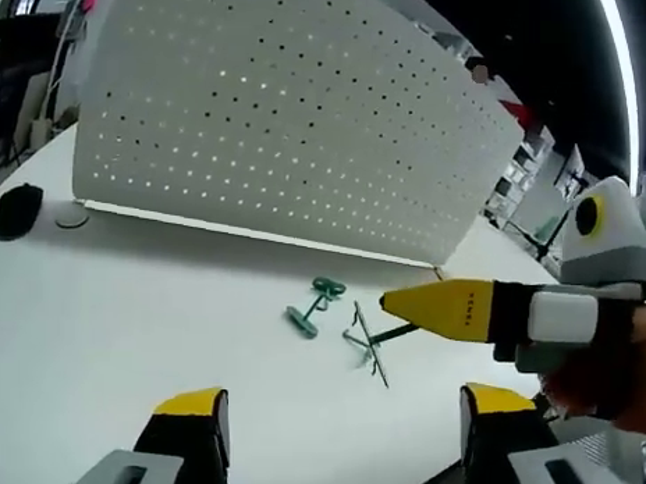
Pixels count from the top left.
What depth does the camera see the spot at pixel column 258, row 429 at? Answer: approximately 19 centimetres
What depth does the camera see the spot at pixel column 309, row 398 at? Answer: approximately 24 centimetres
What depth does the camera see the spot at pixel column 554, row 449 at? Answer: approximately 5 centimetres
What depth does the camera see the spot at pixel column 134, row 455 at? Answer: approximately 5 centimetres
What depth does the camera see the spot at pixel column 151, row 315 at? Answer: approximately 24 centimetres
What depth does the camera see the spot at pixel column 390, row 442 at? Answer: approximately 22 centimetres
